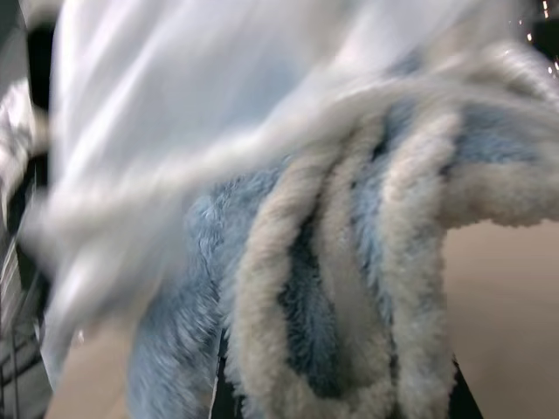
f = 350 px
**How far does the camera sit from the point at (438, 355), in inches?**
2.2 inches

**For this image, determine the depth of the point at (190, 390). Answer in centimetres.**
8.9 centimetres

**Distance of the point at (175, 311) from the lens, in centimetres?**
9.1 centimetres

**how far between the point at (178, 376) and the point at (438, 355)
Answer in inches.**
2.5 inches

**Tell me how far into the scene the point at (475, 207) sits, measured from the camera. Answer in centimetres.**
6.1 centimetres

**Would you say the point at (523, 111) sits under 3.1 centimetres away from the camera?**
nope

